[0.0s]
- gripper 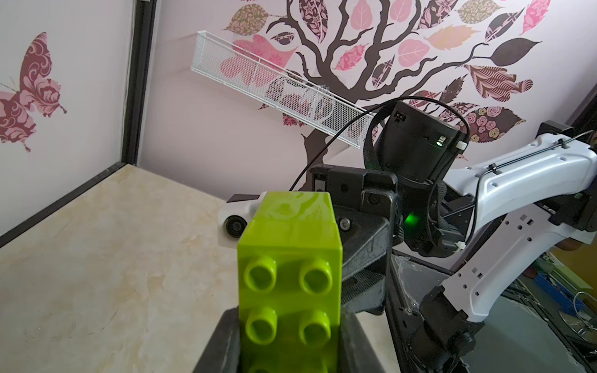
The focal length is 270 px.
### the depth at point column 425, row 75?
67.5 centimeters

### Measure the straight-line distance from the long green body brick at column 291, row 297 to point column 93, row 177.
75.2 centimeters

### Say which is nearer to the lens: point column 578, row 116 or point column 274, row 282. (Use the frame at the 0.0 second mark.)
point column 274, row 282

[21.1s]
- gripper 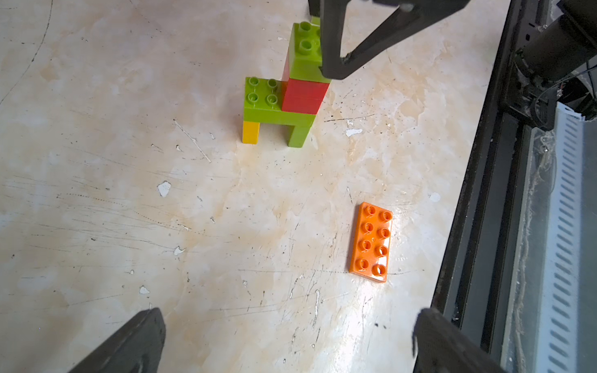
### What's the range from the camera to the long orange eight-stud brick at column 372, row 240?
25.9 centimeters

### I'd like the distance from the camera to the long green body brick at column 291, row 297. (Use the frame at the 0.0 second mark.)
8.2 centimeters

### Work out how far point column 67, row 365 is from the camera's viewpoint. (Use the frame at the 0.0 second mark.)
34.0 centimeters

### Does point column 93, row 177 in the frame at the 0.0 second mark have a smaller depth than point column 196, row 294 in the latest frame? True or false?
false

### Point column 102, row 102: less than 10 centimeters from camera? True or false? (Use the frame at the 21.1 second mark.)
false

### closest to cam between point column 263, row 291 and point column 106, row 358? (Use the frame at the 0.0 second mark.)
point column 263, row 291

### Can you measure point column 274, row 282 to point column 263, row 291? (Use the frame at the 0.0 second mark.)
0.4 centimeters

